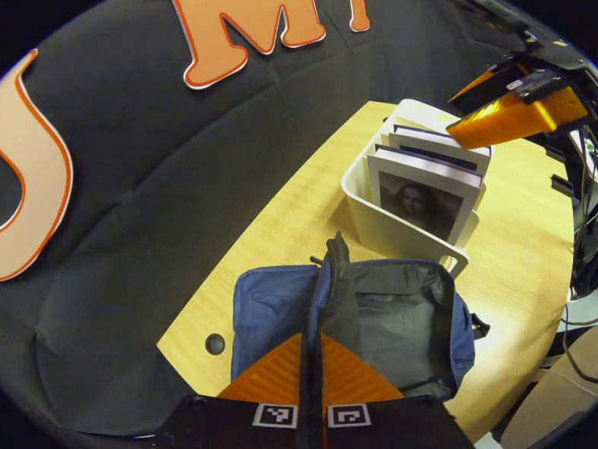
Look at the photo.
<question>Compare the point at (152, 259) with the point at (447, 392): which one is closer to the camera?</question>
<answer>the point at (447, 392)</answer>
<question>Compare the point at (332, 102) with the point at (209, 327): which one is closer to the camera?</question>
<answer>the point at (209, 327)</answer>
<question>Compare the point at (203, 158) with the point at (365, 189): which one is closer to the camera?</question>
<answer>the point at (203, 158)</answer>
